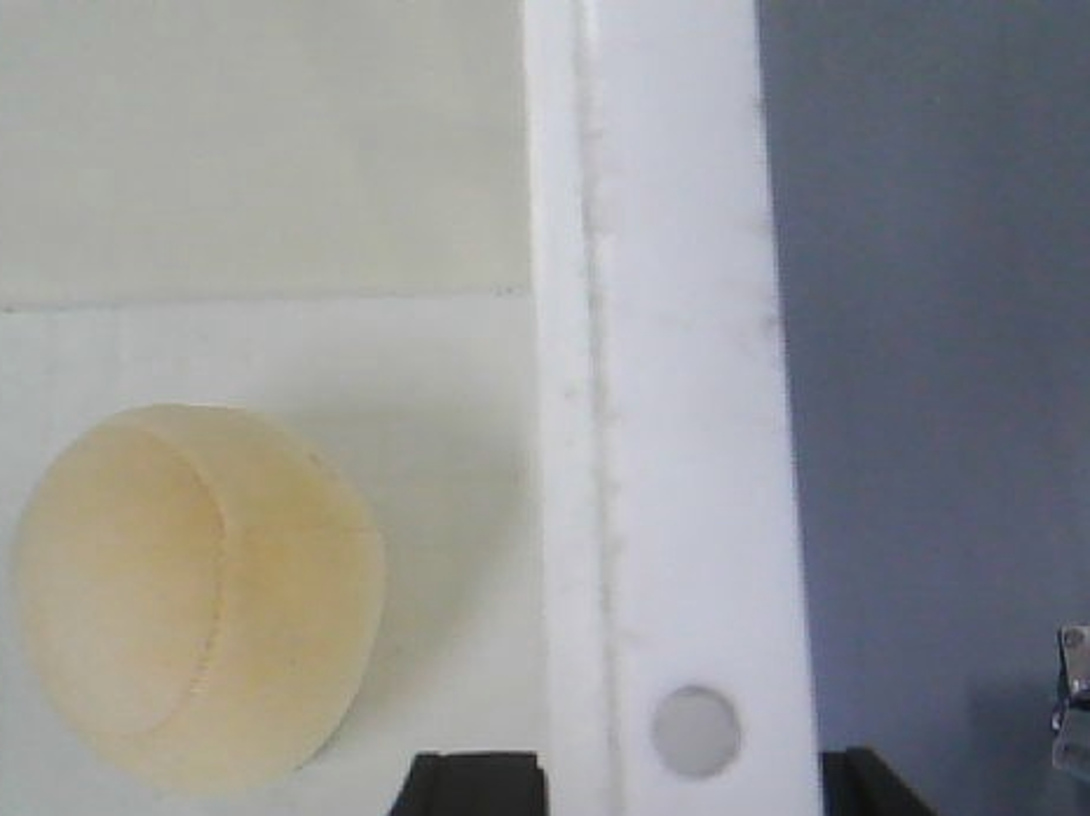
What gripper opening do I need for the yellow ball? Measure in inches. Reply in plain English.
It's about 3.5 in across.
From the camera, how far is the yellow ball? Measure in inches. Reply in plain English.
It's about 10.0 in away.
